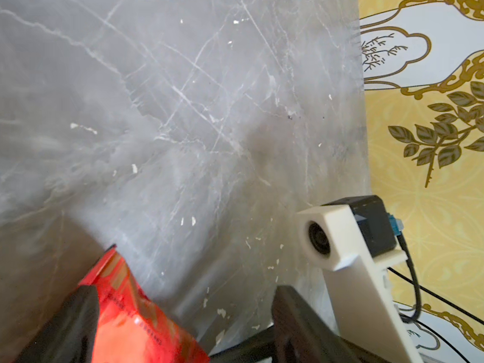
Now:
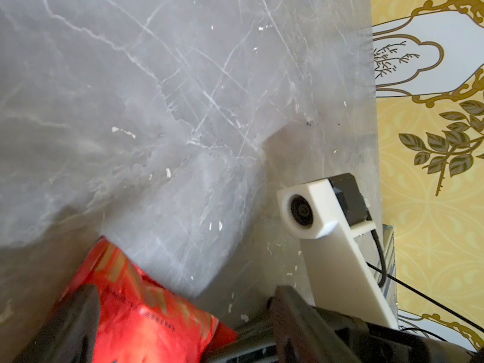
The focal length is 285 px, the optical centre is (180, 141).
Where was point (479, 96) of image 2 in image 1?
[466, 87]
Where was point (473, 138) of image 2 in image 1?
[461, 129]
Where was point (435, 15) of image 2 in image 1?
[423, 6]
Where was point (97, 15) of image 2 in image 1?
[52, 9]
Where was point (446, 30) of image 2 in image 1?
[433, 22]
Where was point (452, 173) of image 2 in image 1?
[441, 164]
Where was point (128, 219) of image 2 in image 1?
[90, 215]
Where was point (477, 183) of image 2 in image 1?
[465, 174]
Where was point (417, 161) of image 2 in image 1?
[406, 153]
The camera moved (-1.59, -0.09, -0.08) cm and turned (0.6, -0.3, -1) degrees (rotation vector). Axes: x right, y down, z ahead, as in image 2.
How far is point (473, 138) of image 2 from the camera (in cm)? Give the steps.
Match in image 1: (461, 129)
Lens distortion: small
Without the rotation = (461, 129) rotated by (-0.6, 0.3, 1) degrees = (464, 137)
Shift in x = 464 - 473 = -9 px, too small to triangulate
Depth by eye ≈ 47.0 cm
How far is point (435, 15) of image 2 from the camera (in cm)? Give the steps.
Match in image 1: (423, 6)
Lens distortion: small, but non-square pixels can throw off triangulation
Depth by eye ≈ 46.6 cm
